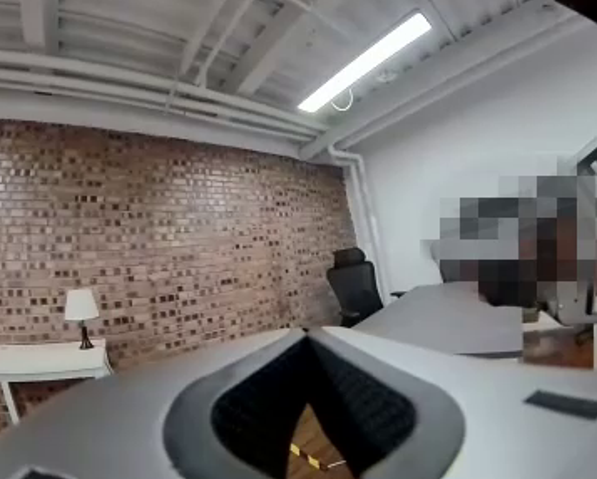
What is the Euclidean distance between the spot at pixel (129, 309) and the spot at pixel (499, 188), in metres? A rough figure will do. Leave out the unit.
3.37

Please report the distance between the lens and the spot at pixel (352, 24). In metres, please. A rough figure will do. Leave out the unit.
1.53

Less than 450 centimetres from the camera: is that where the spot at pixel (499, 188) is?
Yes

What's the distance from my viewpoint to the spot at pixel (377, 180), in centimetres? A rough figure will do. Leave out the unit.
301

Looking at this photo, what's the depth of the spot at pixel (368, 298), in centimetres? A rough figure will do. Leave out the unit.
227

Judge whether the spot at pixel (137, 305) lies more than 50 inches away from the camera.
Yes

